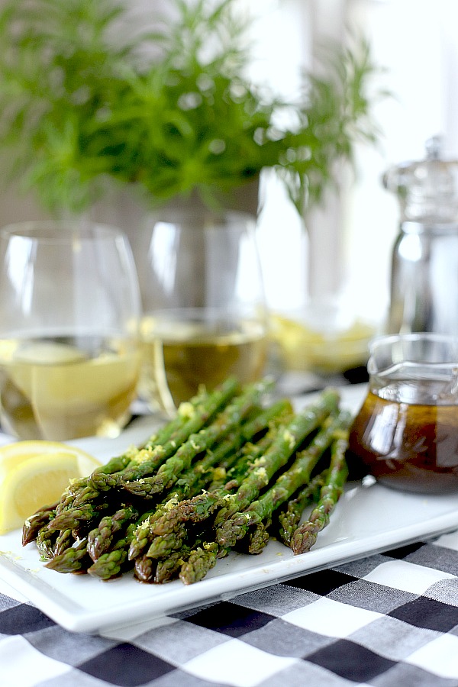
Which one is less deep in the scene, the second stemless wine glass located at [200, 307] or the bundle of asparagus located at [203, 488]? The bundle of asparagus sits closer.
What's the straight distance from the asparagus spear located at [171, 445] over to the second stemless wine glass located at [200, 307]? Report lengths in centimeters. Close to 19.4 cm.
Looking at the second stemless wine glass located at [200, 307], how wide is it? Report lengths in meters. Just about 0.077 m.
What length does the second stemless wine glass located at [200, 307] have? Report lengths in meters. My estimate is 0.128 m.
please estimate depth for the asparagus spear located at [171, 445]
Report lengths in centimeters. That's 56.4 cm.
